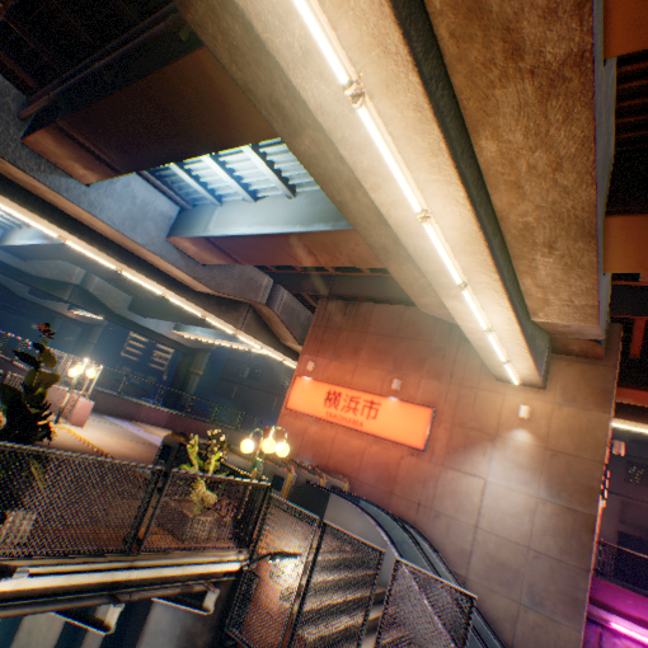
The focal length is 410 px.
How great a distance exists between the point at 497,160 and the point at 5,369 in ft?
71.6

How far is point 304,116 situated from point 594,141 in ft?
12.9

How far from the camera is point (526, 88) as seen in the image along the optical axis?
15.8 feet

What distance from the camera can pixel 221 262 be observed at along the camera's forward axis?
650 inches

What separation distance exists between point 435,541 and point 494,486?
2.74 metres

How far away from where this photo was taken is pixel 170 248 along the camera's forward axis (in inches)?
629

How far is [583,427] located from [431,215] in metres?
10.3

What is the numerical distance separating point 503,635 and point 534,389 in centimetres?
736

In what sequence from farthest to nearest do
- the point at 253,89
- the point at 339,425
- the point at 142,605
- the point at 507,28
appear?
the point at 339,425, the point at 142,605, the point at 253,89, the point at 507,28

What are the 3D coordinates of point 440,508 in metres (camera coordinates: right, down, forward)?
(3.94, 6.32, 14.23)

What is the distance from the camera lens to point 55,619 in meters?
9.01

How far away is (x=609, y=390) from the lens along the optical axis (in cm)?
1316

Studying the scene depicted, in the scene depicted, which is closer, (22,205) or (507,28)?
(507,28)

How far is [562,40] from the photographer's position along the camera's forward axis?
167 inches

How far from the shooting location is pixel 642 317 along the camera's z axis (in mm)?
13581

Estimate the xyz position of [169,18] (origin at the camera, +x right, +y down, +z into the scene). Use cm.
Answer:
(-272, -537, 695)

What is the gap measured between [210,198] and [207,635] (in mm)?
12427

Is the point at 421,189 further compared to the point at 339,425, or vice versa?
the point at 339,425

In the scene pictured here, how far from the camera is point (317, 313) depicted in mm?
20458

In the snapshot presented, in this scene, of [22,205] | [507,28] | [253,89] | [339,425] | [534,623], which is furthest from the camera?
[339,425]

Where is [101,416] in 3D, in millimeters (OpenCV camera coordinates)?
(-10451, 4291, 18494)

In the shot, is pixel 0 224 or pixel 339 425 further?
pixel 0 224

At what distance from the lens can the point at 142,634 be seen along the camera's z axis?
766 cm
